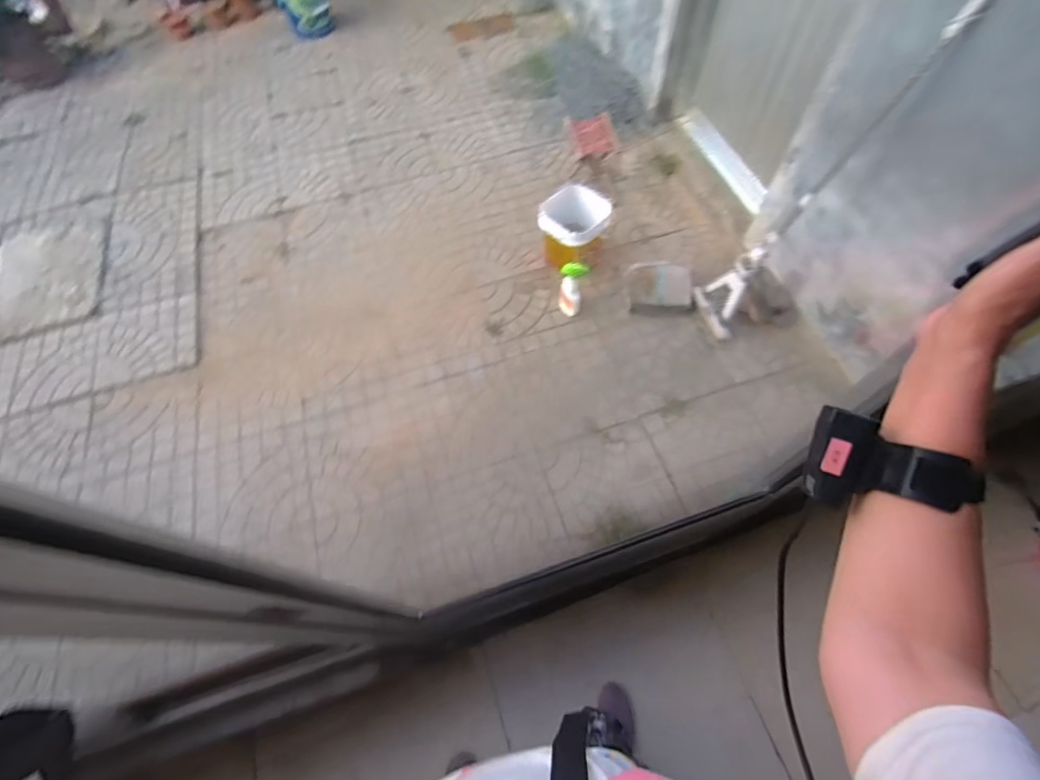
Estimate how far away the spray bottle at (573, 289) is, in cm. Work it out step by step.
Edges: (578, 262), (566, 316)
Real size ≈ 22.1 cm
Size in pixels = √((578 - 566)² + (316 - 262)²) = 55 px
Focal length ≈ 480 px
Distance = focal length · real size / size in pixels = 480 · 22.1 / 55 = 192.9 cm
